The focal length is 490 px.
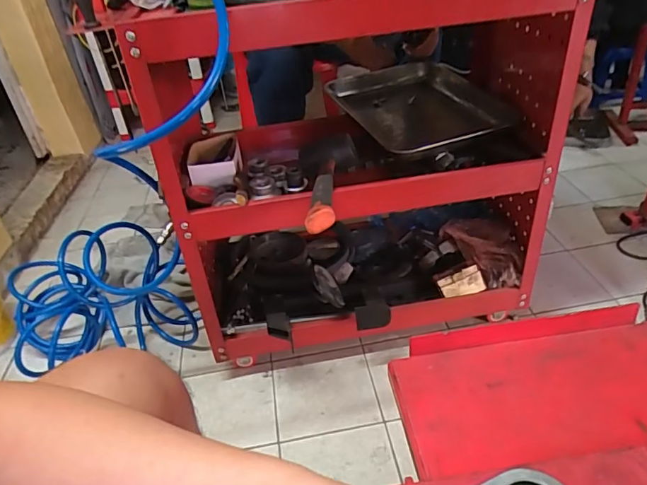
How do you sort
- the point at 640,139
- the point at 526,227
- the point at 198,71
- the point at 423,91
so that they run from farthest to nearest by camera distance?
the point at 198,71 > the point at 640,139 > the point at 423,91 > the point at 526,227

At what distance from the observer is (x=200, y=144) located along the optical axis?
101.4 cm

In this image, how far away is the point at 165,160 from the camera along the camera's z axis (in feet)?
2.542

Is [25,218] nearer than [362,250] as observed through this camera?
No

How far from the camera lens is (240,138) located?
116.3 centimetres

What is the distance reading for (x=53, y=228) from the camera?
1.607 m

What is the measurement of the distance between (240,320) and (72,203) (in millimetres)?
1103

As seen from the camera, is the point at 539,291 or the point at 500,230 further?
the point at 539,291

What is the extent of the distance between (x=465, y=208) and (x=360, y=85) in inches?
14.91

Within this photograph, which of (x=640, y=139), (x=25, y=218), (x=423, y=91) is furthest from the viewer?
(x=640, y=139)

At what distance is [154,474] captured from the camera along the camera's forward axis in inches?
11.44

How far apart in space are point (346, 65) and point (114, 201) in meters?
0.943

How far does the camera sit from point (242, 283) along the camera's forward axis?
110.9 centimetres

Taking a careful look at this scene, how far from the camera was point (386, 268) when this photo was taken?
1.125 metres

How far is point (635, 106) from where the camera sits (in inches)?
67.19

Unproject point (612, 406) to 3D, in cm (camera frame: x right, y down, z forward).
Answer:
(31.6, 18.0, 52.5)

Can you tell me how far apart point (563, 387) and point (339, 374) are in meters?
0.525

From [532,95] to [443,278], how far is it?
1.280 feet

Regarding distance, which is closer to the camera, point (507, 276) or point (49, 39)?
point (507, 276)

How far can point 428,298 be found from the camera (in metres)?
1.010

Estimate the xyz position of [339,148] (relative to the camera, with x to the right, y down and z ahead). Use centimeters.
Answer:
(3.2, -18.2, 94.1)

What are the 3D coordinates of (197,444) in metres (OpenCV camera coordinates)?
(-0.079, 0.127, 0.310)

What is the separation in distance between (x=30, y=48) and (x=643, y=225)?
2080 millimetres
